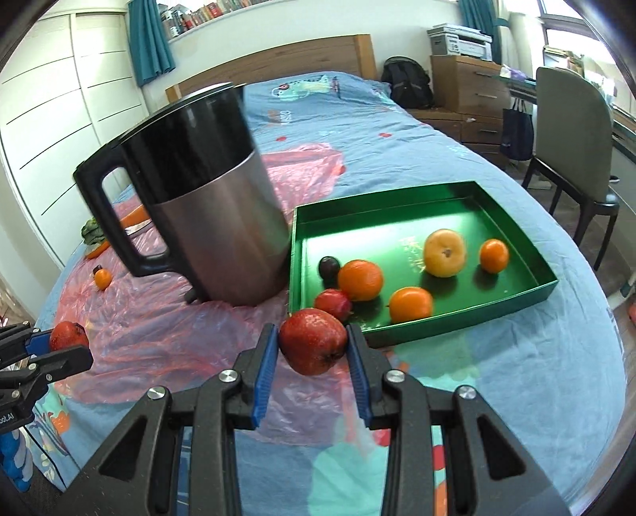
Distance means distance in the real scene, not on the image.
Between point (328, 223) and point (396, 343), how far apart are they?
212 mm

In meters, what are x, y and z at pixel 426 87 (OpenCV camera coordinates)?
(0.788, -1.224, 1.191)

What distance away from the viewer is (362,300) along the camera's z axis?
0.235 meters

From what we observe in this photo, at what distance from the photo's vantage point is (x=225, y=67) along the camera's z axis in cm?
124.6

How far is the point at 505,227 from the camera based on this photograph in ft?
0.841

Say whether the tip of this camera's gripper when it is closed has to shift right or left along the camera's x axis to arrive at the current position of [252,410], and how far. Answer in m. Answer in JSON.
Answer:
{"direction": "left", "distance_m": 0.019}

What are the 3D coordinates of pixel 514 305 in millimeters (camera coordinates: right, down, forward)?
(207, 39, 182)

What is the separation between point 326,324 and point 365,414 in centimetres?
4.9

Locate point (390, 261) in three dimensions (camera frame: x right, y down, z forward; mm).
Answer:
(96, -6, 282)

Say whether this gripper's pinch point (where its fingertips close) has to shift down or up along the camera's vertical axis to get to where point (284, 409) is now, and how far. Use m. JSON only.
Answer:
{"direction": "down", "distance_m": 0.082}

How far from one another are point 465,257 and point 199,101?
28.9 centimetres

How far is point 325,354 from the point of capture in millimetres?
105

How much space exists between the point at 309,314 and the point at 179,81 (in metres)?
2.154

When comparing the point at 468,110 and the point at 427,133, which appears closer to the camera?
the point at 427,133

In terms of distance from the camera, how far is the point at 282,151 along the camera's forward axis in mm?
621

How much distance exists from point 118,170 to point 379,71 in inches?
75.78

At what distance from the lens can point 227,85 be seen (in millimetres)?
166

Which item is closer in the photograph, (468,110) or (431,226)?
(431,226)

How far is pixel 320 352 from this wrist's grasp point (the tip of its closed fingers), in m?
0.025

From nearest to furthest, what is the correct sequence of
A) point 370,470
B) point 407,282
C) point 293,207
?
point 370,470 < point 407,282 < point 293,207

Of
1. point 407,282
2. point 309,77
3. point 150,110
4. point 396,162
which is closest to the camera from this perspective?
point 407,282

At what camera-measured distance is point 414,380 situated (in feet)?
0.236

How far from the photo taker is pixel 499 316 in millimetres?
192

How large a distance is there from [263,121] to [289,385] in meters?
1.159

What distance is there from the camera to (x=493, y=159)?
4.226ft

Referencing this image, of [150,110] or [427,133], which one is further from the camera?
[150,110]

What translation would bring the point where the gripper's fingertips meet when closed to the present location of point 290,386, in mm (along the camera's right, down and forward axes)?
(-18, 65, 61)
